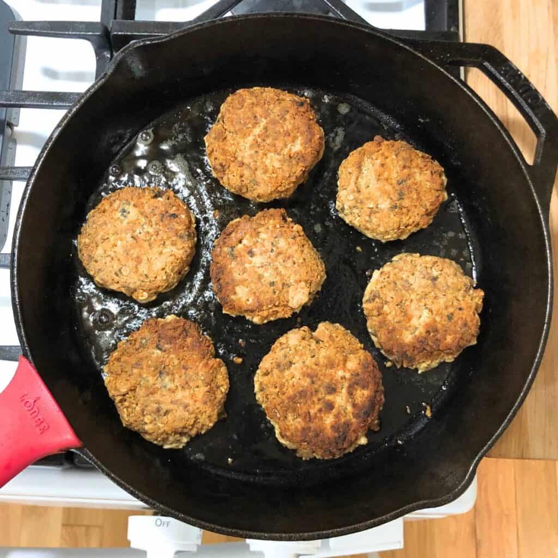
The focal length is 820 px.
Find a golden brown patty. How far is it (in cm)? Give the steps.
Position in the image: (320, 390)
Edges: (297, 329), (342, 454)
Span in the image = √((342 - 297)² + (454 - 329)²) = 133 px
True span ≈ 8.0 cm
Depth = focal length · true span / span in the image = 820 · 8.0 / 133 = 49.3 cm
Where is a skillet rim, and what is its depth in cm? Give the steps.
Position in the image: (362, 525)
Edges: (116, 55), (460, 493)
Span in the image = √((460 - 116)² + (493 - 55)²) = 557 px
True span ≈ 31.7 cm
Depth = focal length · true span / span in the image = 820 · 31.7 / 557 = 46.7 cm
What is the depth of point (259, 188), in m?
0.509
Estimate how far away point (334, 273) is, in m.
0.528
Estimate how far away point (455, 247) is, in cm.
54.2
